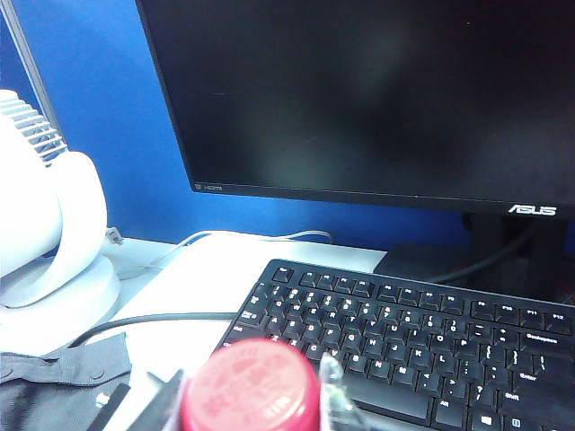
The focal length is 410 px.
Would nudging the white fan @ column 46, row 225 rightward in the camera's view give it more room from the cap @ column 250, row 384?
No.
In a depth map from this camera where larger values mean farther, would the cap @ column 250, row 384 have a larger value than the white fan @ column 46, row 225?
No.
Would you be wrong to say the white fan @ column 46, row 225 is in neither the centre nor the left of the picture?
Yes.
